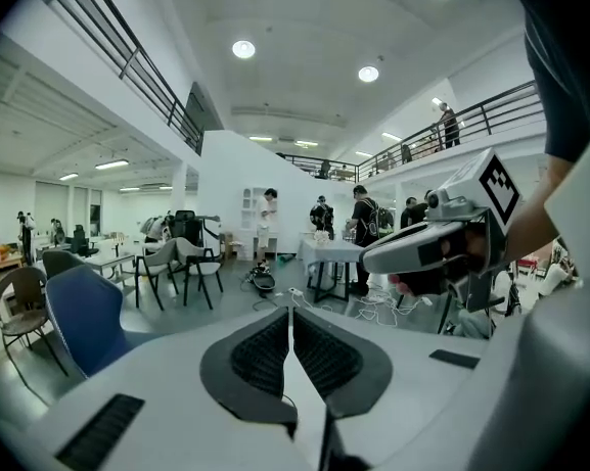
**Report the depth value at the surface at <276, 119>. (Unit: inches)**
Depth: 291.0 in.

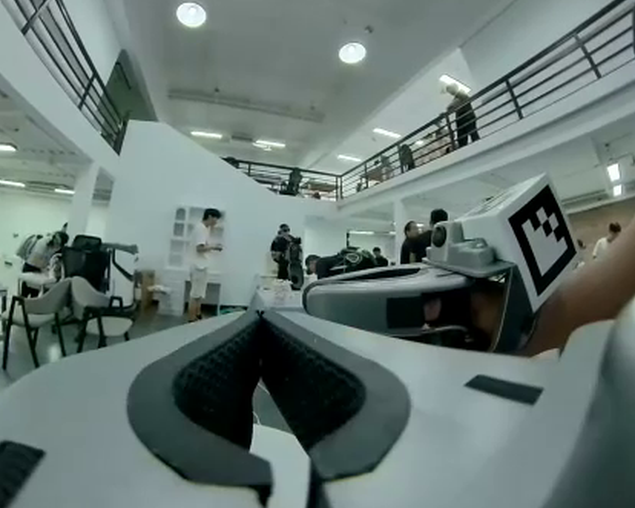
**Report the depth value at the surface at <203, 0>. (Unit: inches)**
Depth: 113.9 in.

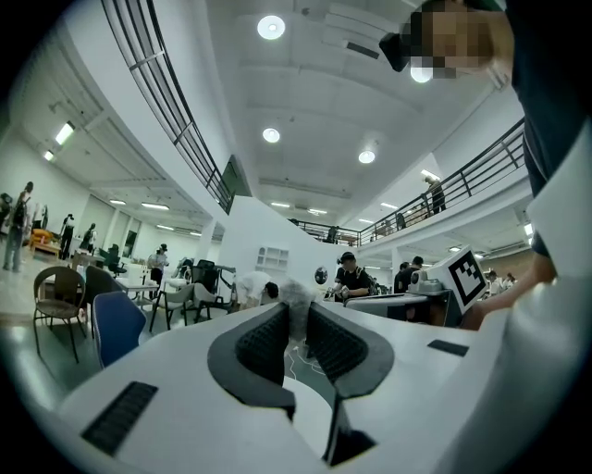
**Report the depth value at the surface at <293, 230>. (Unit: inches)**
Depth: 230.8 in.

